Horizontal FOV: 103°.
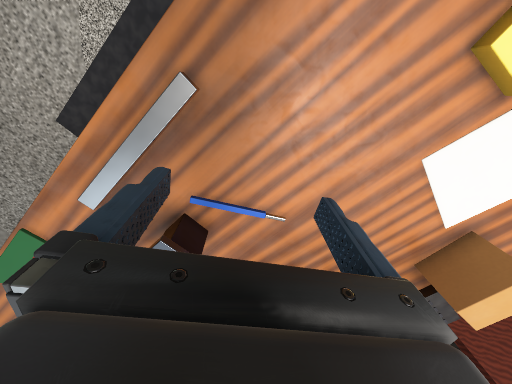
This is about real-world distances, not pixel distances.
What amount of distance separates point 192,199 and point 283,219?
0.170m

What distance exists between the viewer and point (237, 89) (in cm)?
29.1

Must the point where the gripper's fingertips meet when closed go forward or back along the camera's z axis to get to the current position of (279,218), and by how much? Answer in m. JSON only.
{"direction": "forward", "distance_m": 0.232}

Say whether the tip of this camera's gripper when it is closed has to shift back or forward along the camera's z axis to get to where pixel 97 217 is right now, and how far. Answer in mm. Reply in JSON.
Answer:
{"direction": "back", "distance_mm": 69}

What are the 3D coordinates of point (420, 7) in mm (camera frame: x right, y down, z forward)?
(205, -230, 254)

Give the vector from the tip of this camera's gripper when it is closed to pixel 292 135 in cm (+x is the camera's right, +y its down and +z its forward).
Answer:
(6.4, -9.1, 17.0)

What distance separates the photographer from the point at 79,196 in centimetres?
34.5

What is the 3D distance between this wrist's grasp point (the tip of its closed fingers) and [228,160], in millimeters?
199

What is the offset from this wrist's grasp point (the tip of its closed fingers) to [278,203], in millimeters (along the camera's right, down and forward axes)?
(48, 19, 227)

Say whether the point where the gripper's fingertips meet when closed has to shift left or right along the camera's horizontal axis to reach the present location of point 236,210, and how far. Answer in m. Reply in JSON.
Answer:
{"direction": "left", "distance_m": 0.030}

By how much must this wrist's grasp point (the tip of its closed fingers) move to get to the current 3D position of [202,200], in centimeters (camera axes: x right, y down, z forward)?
(-8.9, 1.3, 21.0)

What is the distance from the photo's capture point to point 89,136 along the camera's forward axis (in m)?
0.316

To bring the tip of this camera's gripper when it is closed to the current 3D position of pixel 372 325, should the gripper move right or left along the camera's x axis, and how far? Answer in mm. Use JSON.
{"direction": "right", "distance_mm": 38}

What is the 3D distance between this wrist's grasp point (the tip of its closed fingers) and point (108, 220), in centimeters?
8.8

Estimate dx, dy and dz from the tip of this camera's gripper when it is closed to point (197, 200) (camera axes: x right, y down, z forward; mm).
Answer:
(-98, 13, 209)

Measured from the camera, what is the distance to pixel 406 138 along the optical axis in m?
0.330

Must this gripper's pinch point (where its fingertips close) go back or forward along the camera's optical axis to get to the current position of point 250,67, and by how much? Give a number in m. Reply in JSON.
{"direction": "forward", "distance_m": 0.127}

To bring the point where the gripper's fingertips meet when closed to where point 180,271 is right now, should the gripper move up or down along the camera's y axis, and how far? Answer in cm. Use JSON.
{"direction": "down", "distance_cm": 2.0}
